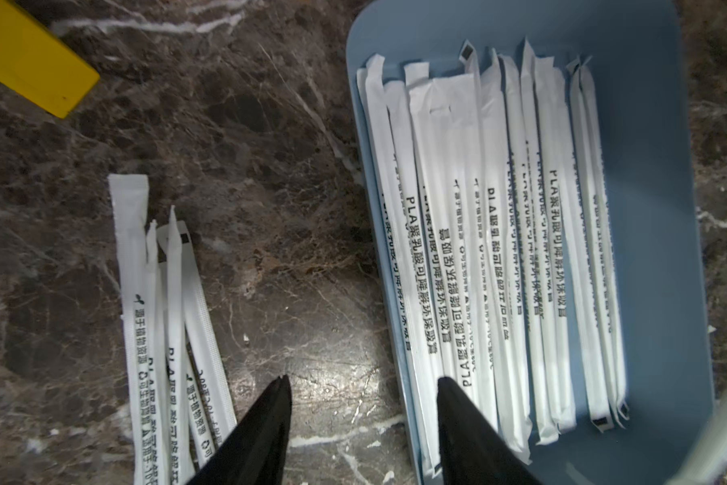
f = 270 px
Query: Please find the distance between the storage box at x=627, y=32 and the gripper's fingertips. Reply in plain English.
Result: From the fingertips, the distance to the storage box comes to 24 cm.
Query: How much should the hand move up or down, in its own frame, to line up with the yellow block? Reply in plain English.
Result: Relative to where the jaws point in the wrist view, the yellow block is 10 cm up.
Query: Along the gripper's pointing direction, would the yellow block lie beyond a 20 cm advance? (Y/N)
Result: N.
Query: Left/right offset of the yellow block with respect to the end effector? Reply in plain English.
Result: To be in line with the yellow block, the fingertips should slide 14 cm to the left.
